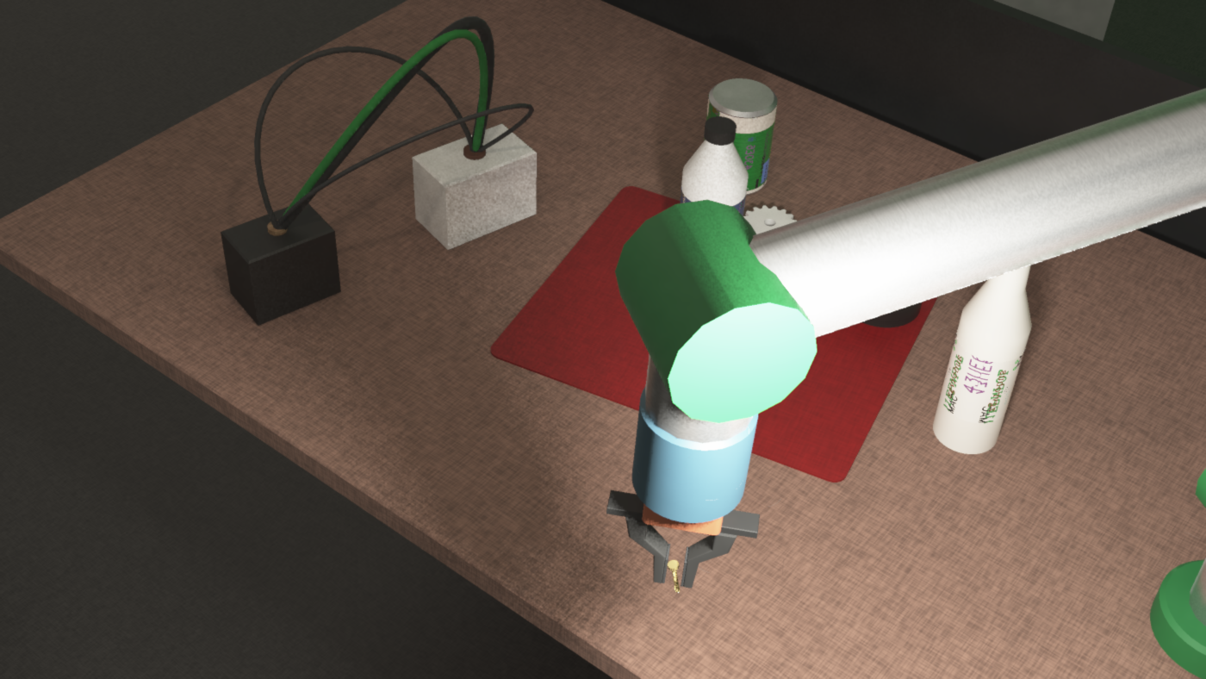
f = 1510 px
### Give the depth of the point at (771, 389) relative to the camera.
Around 0.795 m.

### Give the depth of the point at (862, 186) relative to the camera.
Around 1.688 m.

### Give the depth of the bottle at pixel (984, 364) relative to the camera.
Around 1.310 m.

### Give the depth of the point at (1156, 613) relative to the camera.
Around 1.228 m.

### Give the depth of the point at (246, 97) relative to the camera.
Around 1.773 m.

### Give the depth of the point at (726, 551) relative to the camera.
Around 0.922 m.

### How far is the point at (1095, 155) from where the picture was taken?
Somewhere near 0.807 m.

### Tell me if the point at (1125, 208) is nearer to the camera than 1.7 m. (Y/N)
Y

